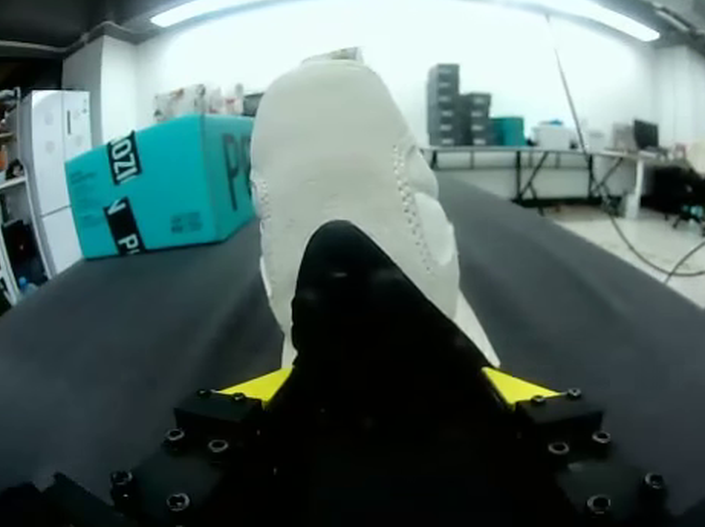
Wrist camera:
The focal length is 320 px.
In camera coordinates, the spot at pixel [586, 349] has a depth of 126 mm.
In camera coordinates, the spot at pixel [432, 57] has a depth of 2581 mm.
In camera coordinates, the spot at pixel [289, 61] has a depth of 2677 mm.
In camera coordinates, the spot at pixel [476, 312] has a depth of 176 mm.
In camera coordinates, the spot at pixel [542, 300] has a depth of 175 mm.
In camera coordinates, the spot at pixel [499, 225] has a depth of 329 mm.
